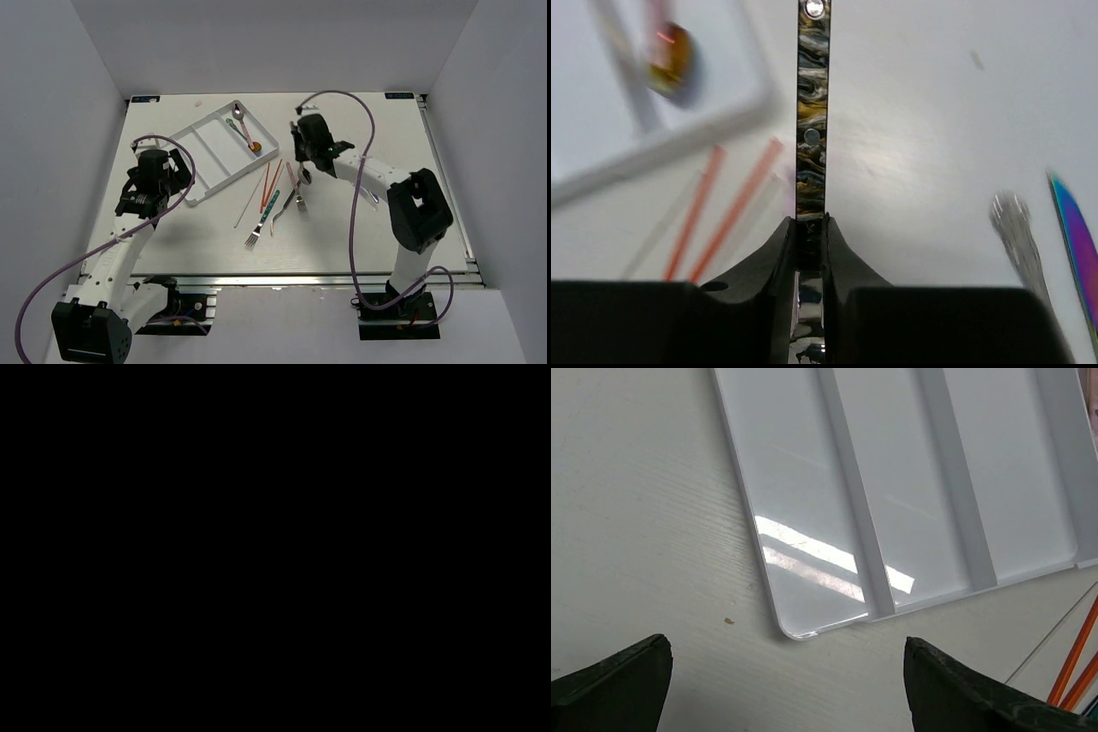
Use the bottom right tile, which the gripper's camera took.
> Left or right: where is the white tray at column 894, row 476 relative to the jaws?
Right.
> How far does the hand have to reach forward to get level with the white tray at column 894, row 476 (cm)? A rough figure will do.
20 centimetres.
